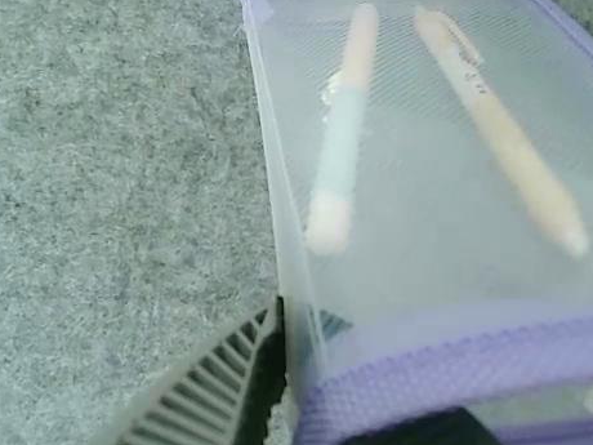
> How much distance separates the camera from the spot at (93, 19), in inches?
10.0
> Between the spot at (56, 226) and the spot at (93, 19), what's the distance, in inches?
3.5
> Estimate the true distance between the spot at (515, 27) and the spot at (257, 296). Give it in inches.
6.3
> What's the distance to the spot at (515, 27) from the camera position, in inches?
9.5
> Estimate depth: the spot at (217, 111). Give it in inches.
10.1
